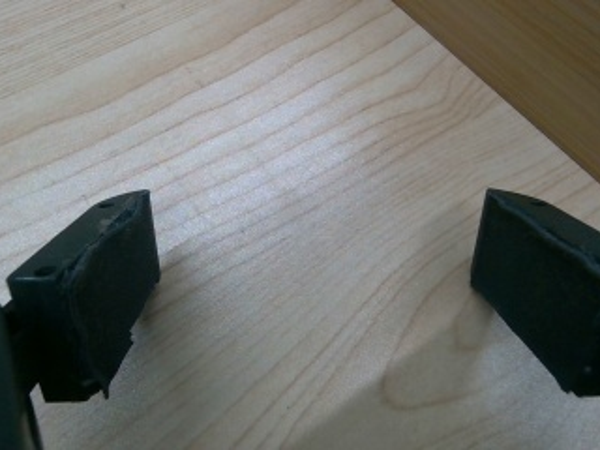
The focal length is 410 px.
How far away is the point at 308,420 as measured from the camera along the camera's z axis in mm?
87

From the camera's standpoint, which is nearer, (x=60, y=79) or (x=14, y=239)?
(x=14, y=239)

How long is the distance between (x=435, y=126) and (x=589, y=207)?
0.150ft

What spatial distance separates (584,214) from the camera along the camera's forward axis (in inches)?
4.29

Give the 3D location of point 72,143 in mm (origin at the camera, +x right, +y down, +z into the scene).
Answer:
(-65, -23, 114)

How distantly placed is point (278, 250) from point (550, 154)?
8.2 centimetres

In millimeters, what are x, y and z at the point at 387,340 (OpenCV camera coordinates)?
(20, 27, 94)

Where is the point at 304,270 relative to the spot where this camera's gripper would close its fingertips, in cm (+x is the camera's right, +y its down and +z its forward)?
(-0.6, 0.9, -1.1)

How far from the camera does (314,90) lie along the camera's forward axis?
0.124 metres

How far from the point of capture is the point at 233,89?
0.405ft

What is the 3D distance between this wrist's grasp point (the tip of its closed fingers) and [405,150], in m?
0.033

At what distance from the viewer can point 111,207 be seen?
80 millimetres

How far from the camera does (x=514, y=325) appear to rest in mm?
82

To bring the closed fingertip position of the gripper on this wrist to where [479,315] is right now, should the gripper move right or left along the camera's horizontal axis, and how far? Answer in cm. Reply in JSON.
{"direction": "right", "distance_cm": 3.6}

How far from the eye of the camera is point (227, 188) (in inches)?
4.30

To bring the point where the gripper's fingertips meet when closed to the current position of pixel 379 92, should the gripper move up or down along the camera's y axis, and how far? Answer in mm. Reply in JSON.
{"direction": "up", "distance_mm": 42}

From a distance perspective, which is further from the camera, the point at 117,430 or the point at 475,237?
the point at 475,237

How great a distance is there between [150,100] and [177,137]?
0.017 meters

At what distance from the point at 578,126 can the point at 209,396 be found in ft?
0.379

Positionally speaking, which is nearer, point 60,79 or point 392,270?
point 392,270

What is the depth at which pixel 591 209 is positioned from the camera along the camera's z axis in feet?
0.360

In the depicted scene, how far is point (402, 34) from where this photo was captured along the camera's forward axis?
0.135 meters

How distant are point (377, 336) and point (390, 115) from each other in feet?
0.212

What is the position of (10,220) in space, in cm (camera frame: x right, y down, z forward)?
(-7.6, -0.1, 10.4)

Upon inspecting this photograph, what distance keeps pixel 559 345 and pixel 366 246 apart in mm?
46
